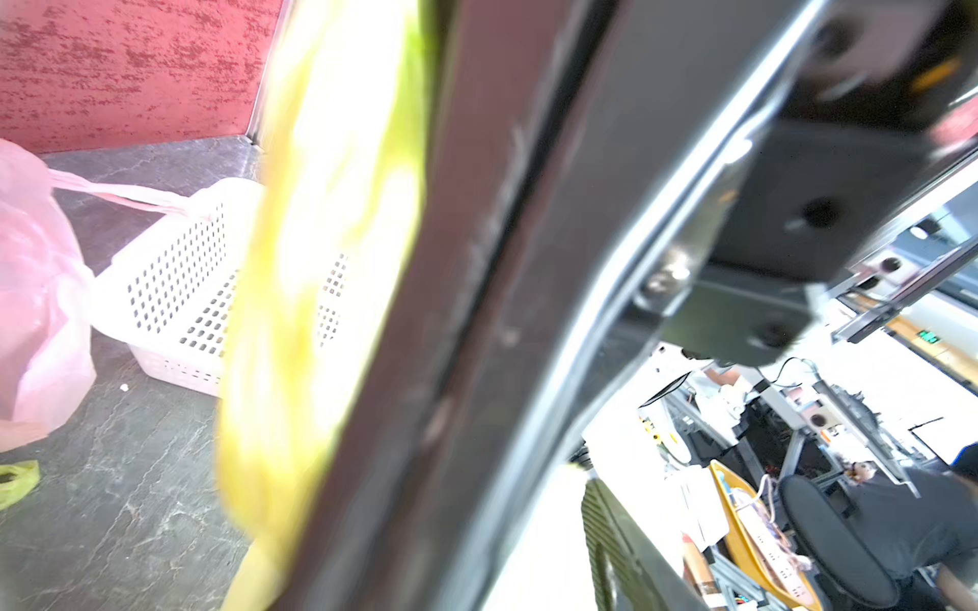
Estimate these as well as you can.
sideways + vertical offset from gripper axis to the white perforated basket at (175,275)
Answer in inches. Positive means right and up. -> -12.8, -2.0
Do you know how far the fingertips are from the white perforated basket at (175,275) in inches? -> 16.8
